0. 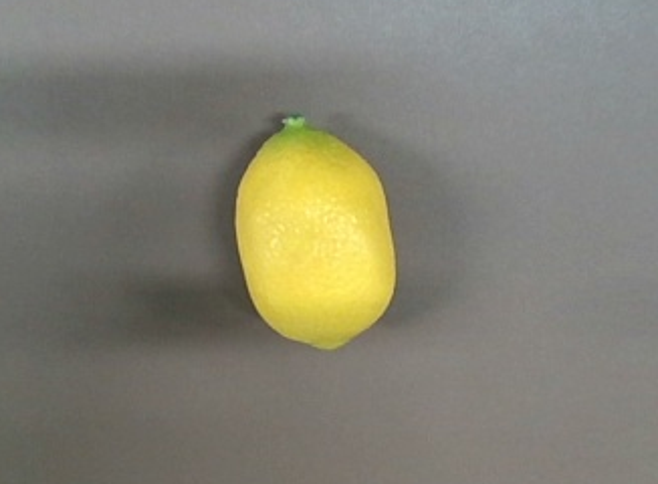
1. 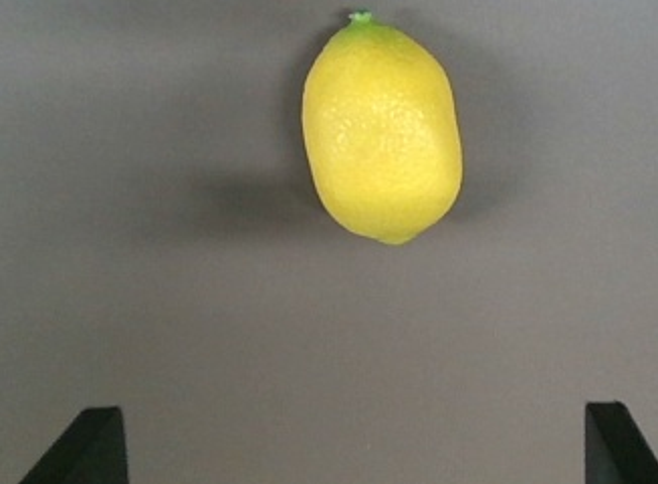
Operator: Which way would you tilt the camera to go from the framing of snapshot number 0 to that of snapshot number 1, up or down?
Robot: down
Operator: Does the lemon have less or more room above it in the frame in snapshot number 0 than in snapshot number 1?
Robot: more
